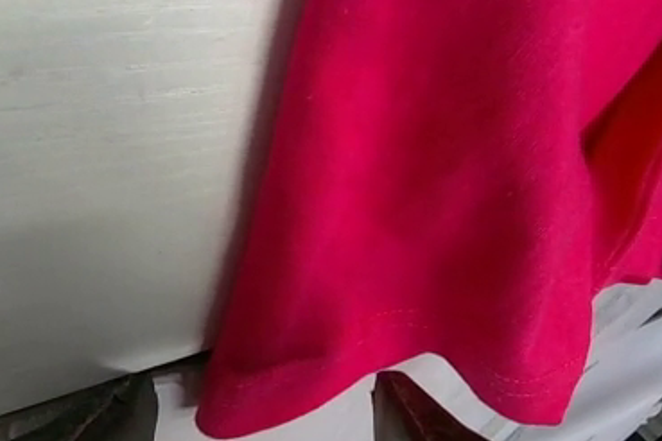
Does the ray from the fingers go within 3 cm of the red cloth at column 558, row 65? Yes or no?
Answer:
no
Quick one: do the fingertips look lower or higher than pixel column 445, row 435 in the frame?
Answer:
higher
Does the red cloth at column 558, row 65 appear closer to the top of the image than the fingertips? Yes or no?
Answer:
yes
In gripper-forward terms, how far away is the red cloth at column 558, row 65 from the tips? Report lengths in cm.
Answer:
0.9 cm
